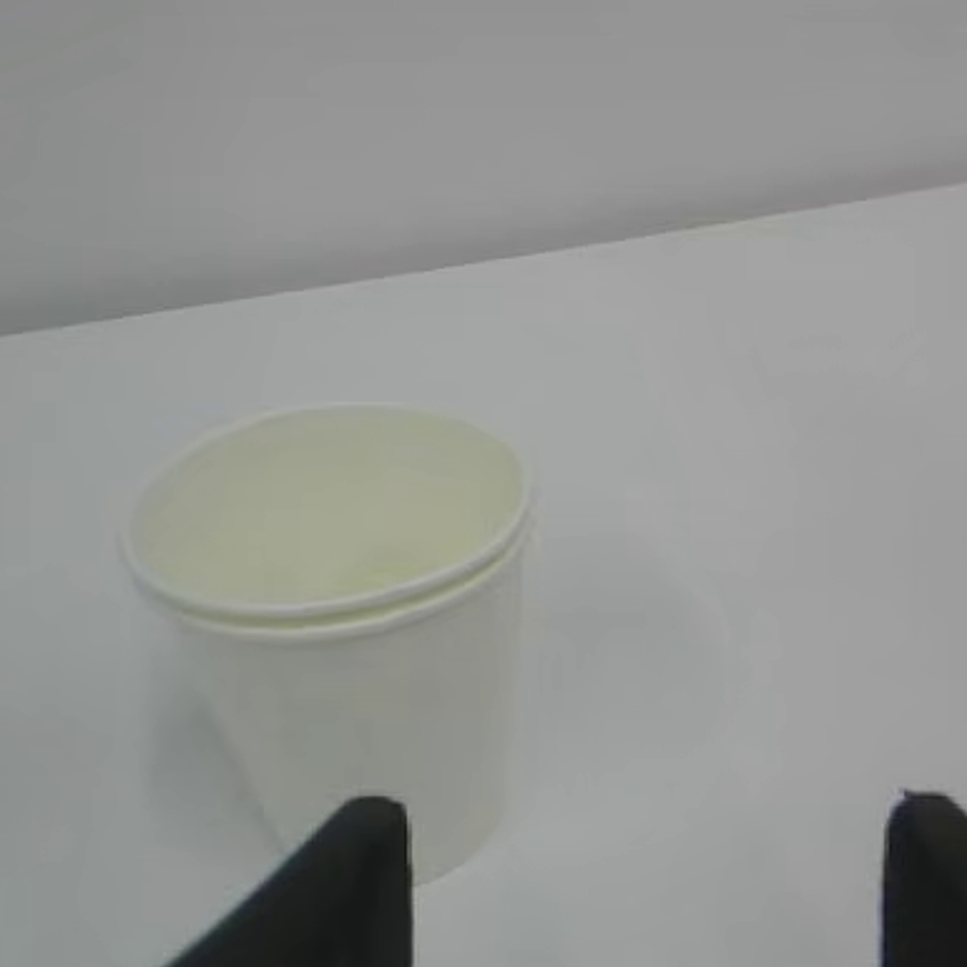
To center on the paper cup, the arm must translate left.
Measured along the approach axis, the fingertips are short of the paper cup by 15 cm.
